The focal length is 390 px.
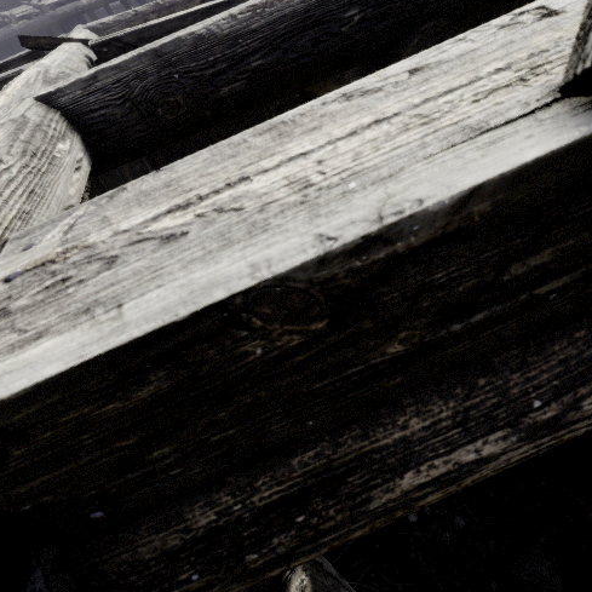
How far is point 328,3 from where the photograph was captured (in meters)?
1.67

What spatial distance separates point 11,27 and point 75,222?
82.7 ft

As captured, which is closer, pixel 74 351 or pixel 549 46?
pixel 74 351

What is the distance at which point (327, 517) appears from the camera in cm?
72

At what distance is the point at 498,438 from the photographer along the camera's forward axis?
0.73 meters

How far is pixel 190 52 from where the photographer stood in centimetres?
166

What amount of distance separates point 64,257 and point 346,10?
5.75 feet

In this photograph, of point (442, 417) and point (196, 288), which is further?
point (442, 417)

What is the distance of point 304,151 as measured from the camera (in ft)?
2.01

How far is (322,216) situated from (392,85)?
15.5 inches

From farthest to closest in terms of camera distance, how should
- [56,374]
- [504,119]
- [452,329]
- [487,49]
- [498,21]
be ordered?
[498,21] > [487,49] > [452,329] > [504,119] > [56,374]

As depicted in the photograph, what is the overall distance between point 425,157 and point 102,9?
50416 mm

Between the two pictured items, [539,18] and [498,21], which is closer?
[539,18]

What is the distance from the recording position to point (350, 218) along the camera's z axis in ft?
1.46

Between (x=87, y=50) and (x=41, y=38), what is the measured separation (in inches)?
18.6

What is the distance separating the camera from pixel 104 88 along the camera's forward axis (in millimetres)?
1656

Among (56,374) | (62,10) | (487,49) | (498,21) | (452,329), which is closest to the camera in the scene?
(56,374)

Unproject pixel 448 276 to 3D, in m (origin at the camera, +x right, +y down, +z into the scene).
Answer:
(0.20, -0.03, 0.51)

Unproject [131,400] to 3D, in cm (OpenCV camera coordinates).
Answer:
(-20, 12, 47)

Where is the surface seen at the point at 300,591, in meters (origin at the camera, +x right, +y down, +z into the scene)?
(0.02, 0.99, 1.38)

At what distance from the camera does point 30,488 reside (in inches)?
21.0

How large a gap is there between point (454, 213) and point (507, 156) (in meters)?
0.09

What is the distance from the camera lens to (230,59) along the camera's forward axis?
1.69m
